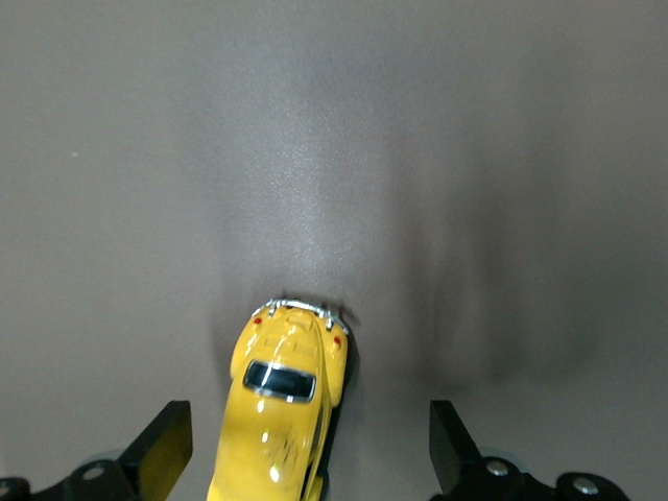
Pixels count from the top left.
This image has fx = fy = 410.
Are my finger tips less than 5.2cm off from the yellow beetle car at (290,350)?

Yes.

